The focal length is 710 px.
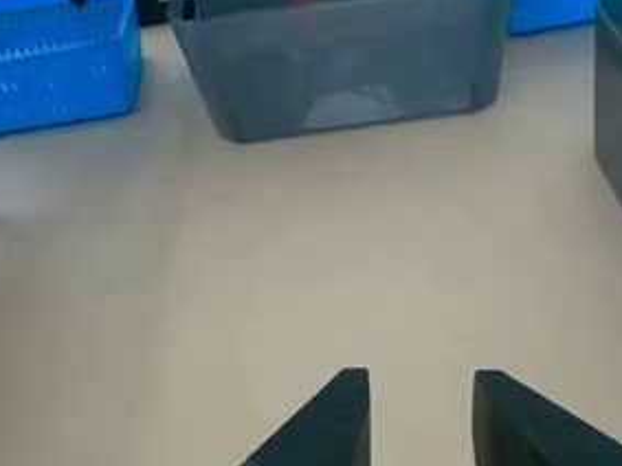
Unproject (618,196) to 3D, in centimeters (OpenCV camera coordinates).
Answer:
(17.4, -2.0, 39.3)

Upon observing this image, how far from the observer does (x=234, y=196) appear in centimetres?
46.2

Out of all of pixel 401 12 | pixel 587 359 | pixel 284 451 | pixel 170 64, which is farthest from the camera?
pixel 170 64

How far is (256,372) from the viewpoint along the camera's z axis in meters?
0.343

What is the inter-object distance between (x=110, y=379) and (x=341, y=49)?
0.243m

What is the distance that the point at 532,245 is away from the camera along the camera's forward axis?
14.95 inches

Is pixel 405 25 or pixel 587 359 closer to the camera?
pixel 587 359

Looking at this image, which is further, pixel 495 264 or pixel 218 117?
pixel 218 117

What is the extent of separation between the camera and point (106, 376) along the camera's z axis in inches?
14.05

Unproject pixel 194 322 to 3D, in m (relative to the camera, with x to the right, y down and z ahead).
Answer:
(-0.061, 0.047, 0.377)

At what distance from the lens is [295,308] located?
374mm

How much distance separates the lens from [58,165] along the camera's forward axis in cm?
52.8

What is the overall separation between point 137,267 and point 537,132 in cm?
26.6

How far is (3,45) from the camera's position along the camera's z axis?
2.153 ft

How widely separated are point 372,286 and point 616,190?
15.2cm

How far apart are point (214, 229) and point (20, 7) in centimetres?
34.0

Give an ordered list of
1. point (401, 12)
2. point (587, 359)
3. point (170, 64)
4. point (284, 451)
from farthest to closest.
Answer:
point (170, 64), point (401, 12), point (587, 359), point (284, 451)

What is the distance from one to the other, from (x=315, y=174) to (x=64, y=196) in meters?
0.171

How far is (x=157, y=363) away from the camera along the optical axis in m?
0.358

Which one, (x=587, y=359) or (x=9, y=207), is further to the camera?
(x=9, y=207)

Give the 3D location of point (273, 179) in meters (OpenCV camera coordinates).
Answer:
(-0.023, -0.034, 0.470)

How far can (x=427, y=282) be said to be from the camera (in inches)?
14.64

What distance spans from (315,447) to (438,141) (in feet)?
1.365
